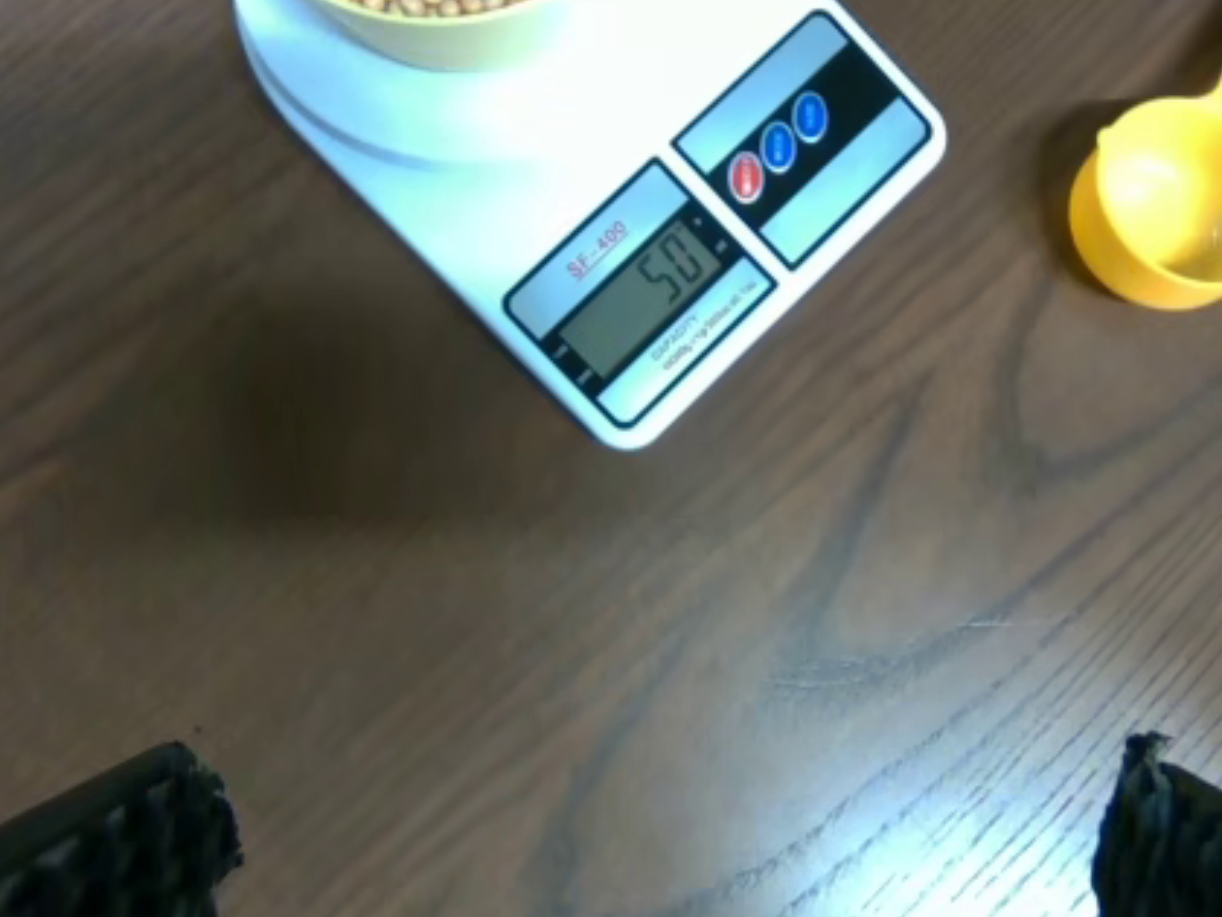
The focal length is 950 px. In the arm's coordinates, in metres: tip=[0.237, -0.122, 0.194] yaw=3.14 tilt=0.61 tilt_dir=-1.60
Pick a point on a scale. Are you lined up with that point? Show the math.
Scale: at (641, 184)
Going straight down, the gripper lands at: (657, 687)
Offset right in the picture: about -0.006 m
Offset up in the picture: about 0.154 m
Picture right, in the arm's axes = (cos(yaw), sin(yaw)) = (cos(3.14), sin(3.14)) = (-1.000, 0.002)
Picture up, in the arm's axes = (-sin(yaw), cos(yaw)) = (-0.002, -1.000)
Move = offset right * picture right + offset up * picture up = -0.006 * (-1.000, 0.002) + 0.154 * (-0.002, -1.000) = (0.006, -0.154) m
Target = tip + move = (0.237, -0.122) + (0.006, -0.154) = (0.243, -0.276) m
Length of the move = sqrt(0.006^2 + (-0.154)^2) = 0.154 m
Lined up (within 0.02 m)? 0.154 >= 0.02, so no
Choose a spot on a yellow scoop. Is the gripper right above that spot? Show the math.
Yellow scoop: at (1182, 205)
Going straight down, the gripper lands at: (657, 687)
Offset right in the picture: about 0.171 m
Offset up in the picture: about 0.156 m
Picture right, in the arm's axes = (cos(yaw), sin(yaw)) = (cos(3.14), sin(3.14)) = (-1.000, 0.002)
Picture up, in the arm's axes = (-sin(yaw), cos(yaw)) = (-0.002, -1.000)
Move = offset right * picture right + offset up * picture up = 0.171 * (-1.000, 0.002) + 0.156 * (-0.002, -1.000) = (-0.171, -0.156) m
Target = tip + move = (0.237, -0.122) + (-0.171, -0.156) = (0.066, -0.278) m
Length of the move = sqrt((-0.171)^2 + (-0.156)^2) = 0.231 m
Lined up (within 0.02 m)? 0.231 >= 0.02, so no
